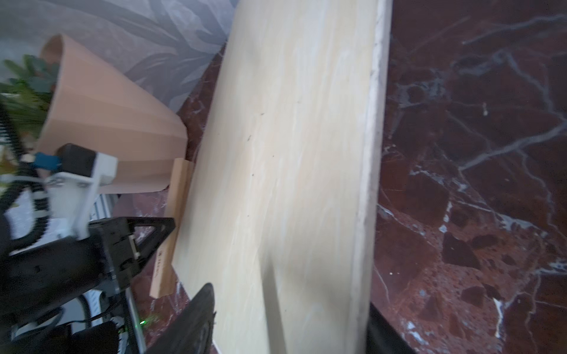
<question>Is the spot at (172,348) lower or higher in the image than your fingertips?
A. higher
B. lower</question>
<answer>B.</answer>
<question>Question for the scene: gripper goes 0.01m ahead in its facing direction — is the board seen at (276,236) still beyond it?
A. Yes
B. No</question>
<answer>A.</answer>
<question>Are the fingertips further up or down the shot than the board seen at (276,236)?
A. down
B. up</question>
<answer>A.</answer>
